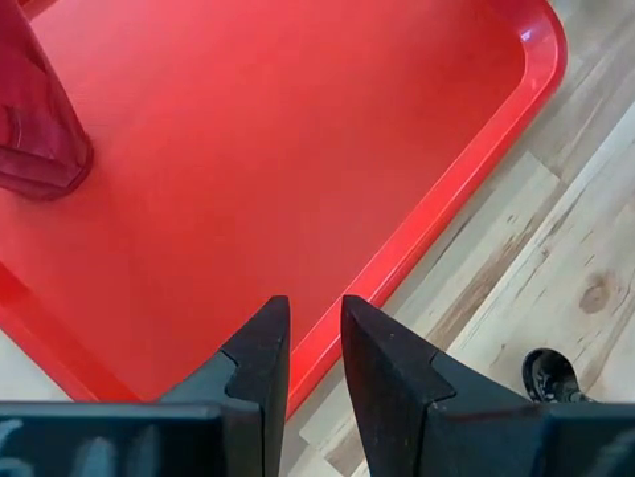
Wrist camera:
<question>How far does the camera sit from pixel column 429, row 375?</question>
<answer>6.8 centimeters</answer>
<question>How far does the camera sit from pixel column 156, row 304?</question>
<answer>27.5 centimeters</answer>
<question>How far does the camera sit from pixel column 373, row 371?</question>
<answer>8.1 centimeters</answer>
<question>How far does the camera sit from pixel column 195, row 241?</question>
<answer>28.9 centimeters</answer>
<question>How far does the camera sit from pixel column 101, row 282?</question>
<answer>27.0 centimeters</answer>
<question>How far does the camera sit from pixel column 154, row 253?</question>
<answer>28.1 centimeters</answer>
